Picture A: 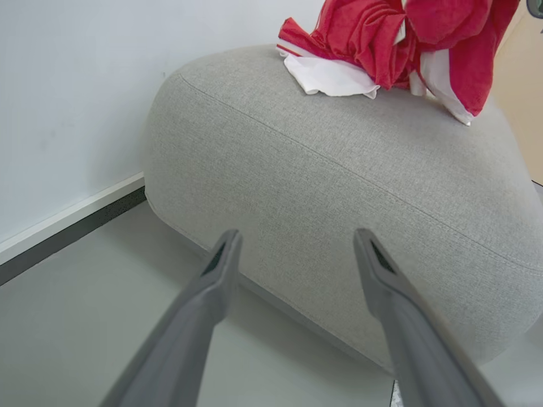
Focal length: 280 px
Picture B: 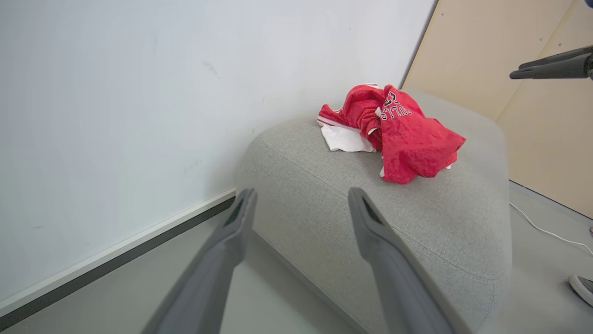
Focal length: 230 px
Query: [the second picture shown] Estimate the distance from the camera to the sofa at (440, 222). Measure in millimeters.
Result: 361 mm or so.
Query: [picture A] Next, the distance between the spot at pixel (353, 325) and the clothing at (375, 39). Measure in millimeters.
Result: I'd say 366 mm.
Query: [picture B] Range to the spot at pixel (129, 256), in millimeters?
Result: Looks like 550 mm.
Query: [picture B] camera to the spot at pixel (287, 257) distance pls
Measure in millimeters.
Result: The spot at pixel (287, 257) sits about 516 mm away.
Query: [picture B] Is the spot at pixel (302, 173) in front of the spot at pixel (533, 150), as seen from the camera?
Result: yes
